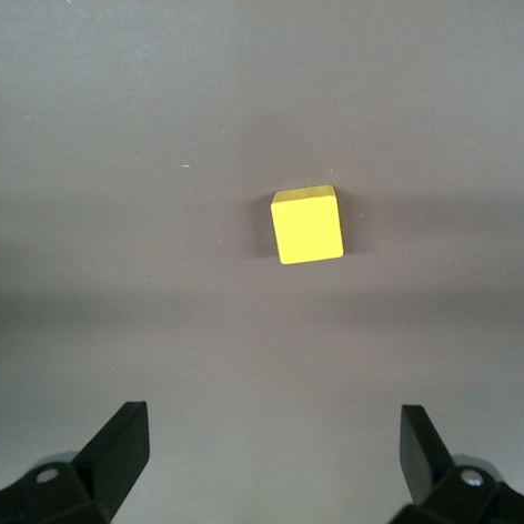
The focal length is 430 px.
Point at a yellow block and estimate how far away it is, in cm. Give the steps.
Pixel: (305, 213)
Edge pixels: (275, 229), (339, 220)
Apparent size = sqrt((339 - 275)**2 + (229 - 220)**2) = 65 px
True size ~ 4.8 cm
Distance from the camera = focal length * true size / apparent size = 430 * 4.8 / 65 = 31.8 cm
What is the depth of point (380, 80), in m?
0.334
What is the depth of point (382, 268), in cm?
38.7
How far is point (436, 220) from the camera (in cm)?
37.1
